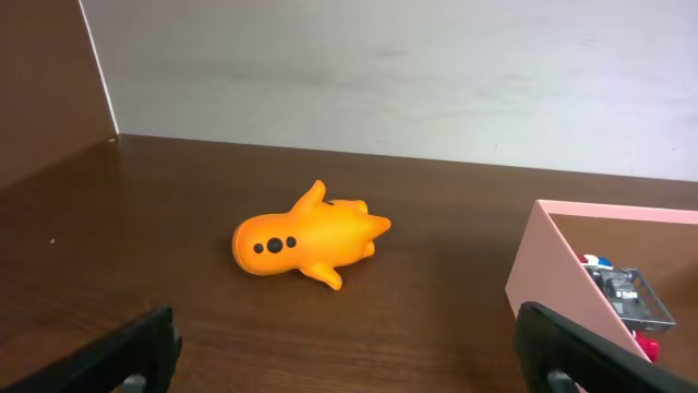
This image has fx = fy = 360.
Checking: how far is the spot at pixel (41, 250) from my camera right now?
14.6 inches
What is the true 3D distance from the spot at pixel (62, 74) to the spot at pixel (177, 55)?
7.2 inches
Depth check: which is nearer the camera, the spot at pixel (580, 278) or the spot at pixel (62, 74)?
the spot at pixel (580, 278)
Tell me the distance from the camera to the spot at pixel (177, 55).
23.4 inches
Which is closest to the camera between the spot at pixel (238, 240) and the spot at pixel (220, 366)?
the spot at pixel (220, 366)
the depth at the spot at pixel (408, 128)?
23.3 inches
